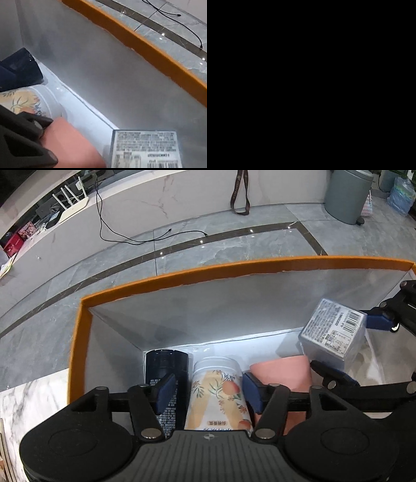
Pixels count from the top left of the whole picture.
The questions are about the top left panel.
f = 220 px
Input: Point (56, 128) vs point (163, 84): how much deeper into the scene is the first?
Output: 29 mm.
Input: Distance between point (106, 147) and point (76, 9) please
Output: 122 mm.
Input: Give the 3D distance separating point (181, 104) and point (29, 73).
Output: 147 mm.
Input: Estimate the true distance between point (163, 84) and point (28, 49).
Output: 167 mm.
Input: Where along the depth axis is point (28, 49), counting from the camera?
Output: 237 mm.
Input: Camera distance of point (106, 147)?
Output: 198 mm.
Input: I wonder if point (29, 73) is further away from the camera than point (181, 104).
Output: Yes.
